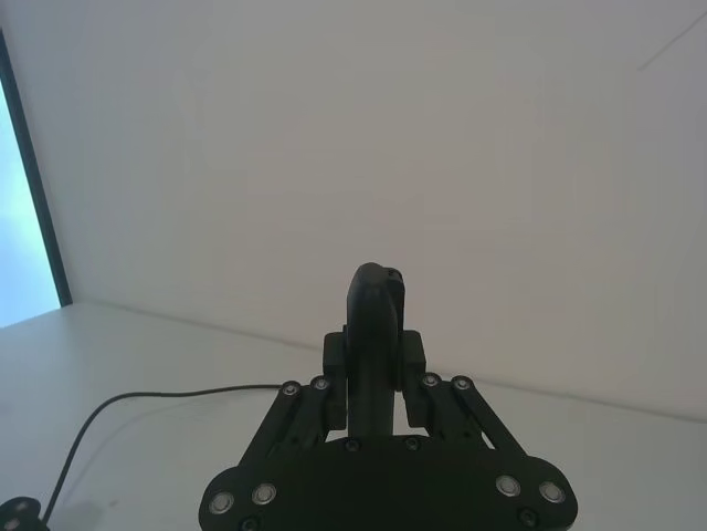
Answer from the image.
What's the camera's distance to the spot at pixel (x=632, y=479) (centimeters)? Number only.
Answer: 36.7
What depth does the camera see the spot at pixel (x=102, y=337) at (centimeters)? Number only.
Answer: 65.3
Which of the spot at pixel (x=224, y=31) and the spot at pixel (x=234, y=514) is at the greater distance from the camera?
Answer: spot at pixel (x=224, y=31)
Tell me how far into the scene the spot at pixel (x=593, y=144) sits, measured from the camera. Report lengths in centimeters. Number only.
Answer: 42.9
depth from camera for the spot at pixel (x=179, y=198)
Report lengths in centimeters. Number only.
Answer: 67.2
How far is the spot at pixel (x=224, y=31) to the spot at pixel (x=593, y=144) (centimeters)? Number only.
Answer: 46.2
